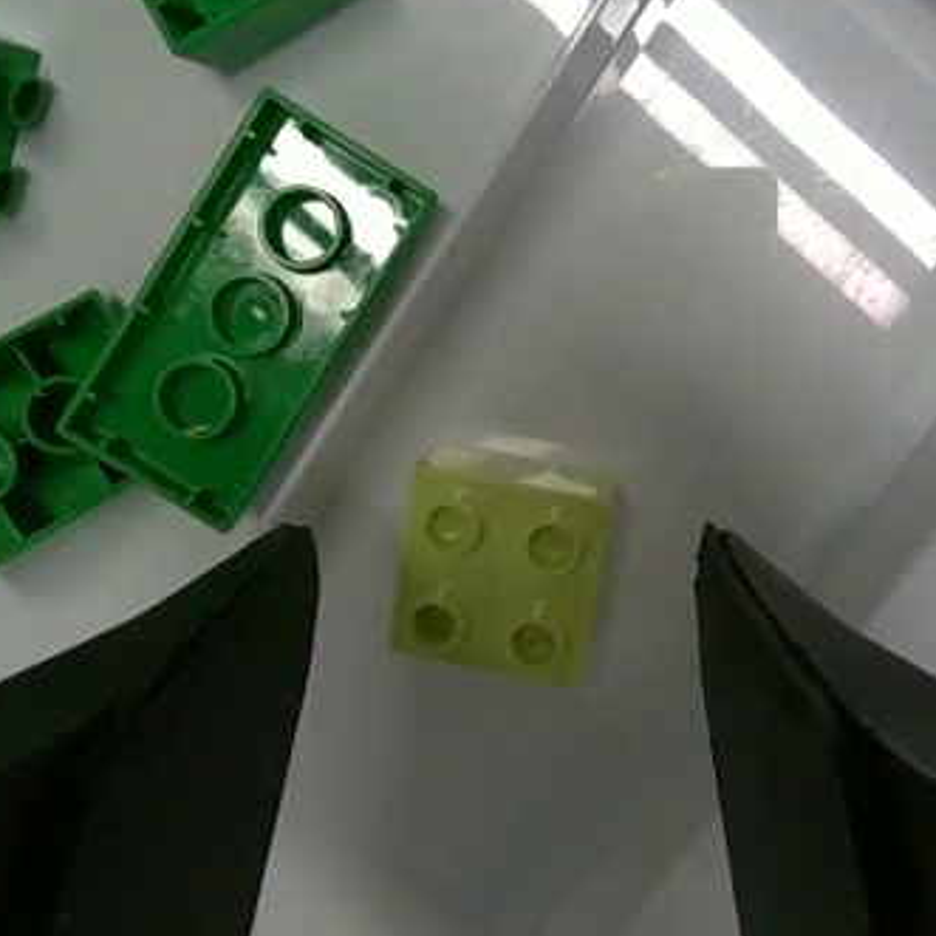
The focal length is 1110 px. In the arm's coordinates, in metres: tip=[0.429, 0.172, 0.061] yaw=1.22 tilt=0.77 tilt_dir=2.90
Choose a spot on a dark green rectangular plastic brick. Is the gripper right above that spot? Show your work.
Dark green rectangular plastic brick: at (289, 253)
Where the gripper would land: (527, 520)
Gap right in the picture ≈ -0.039 m
Gap up in the picture ≈ 0.041 m
Picture right, in the arm's axes = (cos(yaw), sin(yaw)) = (cos(1.22), sin(1.22)) = (0.344, 0.939)
Picture up, in the arm's axes = (-sin(yaw), cos(yaw)) = (-0.939, 0.344)
Move = gap right × picture right + gap up × picture up = -0.039 × (0.344, 0.939) + 0.041 × (-0.939, 0.344) = (-0.052, -0.023) m
Goal = tip + move = (0.429, 0.172) + (-0.052, -0.023) = (0.377, 0.149) m
Distance to move = √((-0.052)² + (-0.023)²) = 0.057 m
Lined up (within 0.02 m)? 0.057 ≥ 0.02, so no
